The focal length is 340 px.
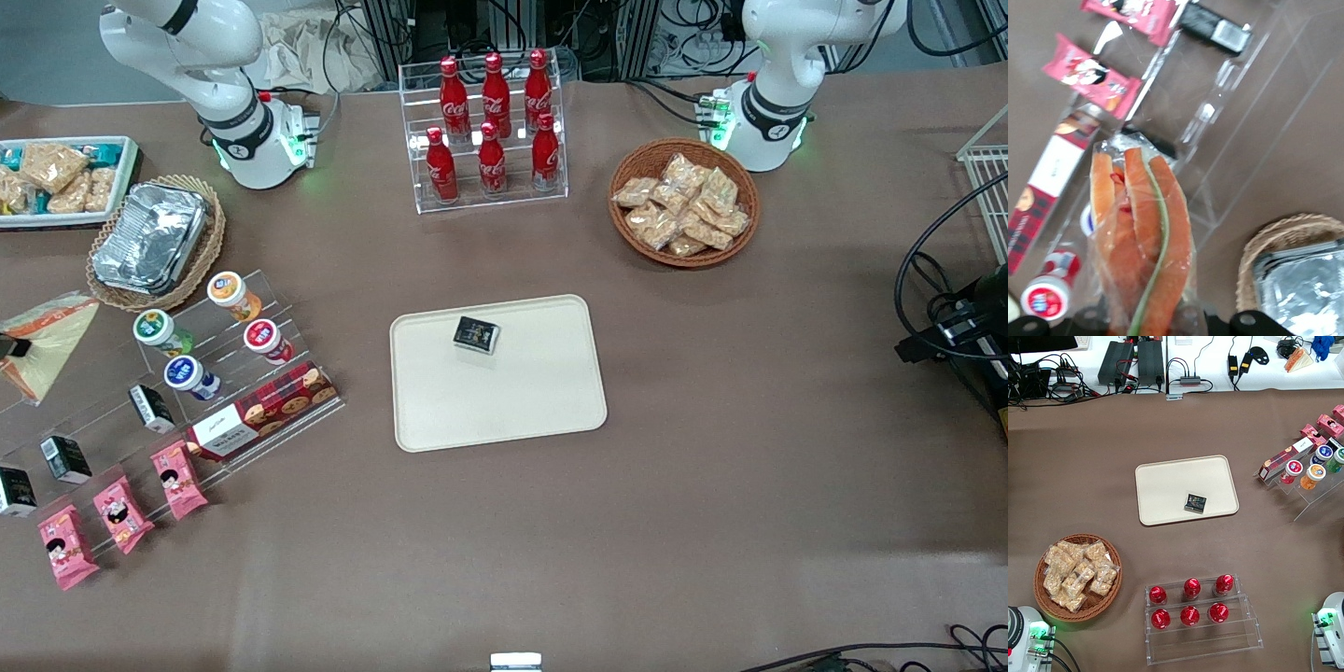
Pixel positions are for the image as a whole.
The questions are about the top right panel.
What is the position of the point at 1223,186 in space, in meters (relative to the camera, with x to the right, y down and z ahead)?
(0.077, 0.031, 0.543)

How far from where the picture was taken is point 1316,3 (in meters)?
0.464

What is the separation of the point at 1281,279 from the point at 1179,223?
1.481 ft

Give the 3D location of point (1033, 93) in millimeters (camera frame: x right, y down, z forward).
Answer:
(-212, -111, 493)

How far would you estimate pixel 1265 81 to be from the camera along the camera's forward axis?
0.494 m

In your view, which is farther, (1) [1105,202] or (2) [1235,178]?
(2) [1235,178]

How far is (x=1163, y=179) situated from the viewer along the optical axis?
161 millimetres

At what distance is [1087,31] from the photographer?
469 mm

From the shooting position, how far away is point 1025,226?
17.16 inches

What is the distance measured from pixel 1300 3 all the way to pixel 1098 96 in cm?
30.5

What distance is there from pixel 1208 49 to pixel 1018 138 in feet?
1.046

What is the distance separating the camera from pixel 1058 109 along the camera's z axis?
1.641 ft

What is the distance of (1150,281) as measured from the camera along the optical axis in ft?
0.389

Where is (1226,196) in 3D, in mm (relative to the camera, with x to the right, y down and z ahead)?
(82, 47, 548)

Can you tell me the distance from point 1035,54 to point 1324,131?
1.464ft

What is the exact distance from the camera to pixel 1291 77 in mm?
493

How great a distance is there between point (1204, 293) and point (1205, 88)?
360 mm

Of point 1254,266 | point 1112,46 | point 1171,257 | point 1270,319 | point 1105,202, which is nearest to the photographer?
point 1270,319

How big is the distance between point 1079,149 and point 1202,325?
337 mm

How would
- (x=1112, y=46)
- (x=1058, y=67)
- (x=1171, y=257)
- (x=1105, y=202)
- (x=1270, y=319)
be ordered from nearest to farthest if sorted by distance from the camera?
(x=1270, y=319) → (x=1171, y=257) → (x=1105, y=202) → (x=1058, y=67) → (x=1112, y=46)

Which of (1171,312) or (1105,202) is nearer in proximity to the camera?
(1171,312)

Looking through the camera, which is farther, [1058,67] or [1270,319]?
[1058,67]

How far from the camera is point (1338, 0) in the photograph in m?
0.463
